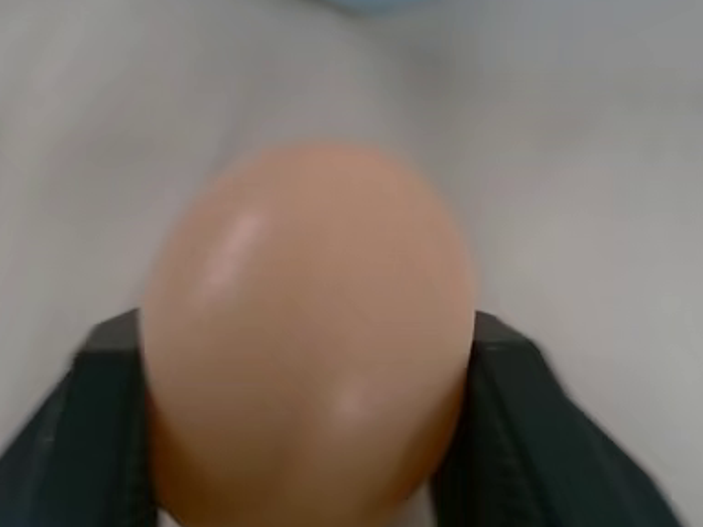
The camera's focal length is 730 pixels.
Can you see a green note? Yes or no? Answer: No.
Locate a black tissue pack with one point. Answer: No black tissue pack visible.
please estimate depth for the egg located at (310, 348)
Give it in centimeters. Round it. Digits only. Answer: 7
